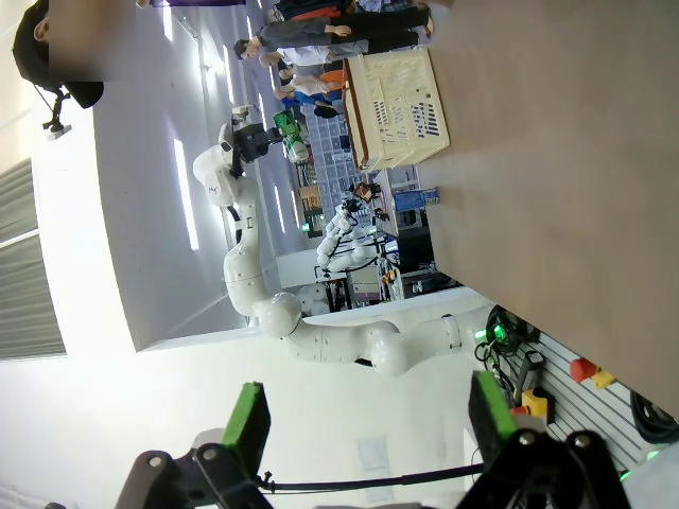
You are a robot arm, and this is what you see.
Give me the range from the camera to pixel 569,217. 40.0 centimeters
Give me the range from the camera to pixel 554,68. 34.1 centimeters
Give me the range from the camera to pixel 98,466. 217.4 centimeters
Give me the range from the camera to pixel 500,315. 88.7 centimeters
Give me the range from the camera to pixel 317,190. 649.0 centimeters
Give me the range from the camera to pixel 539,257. 50.0 centimeters
